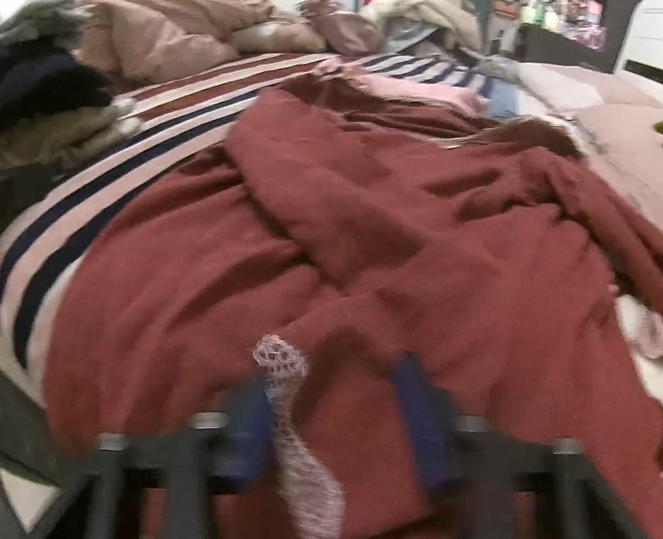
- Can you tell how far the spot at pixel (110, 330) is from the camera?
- The depth is 129 mm.
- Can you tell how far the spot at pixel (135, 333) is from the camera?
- The depth is 129 mm.
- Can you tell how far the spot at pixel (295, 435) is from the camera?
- The depth is 105 mm.
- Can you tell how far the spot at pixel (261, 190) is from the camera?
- The depth is 195 mm.
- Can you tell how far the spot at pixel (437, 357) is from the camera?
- The depth is 121 mm.
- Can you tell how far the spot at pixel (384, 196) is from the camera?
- The depth is 201 mm.
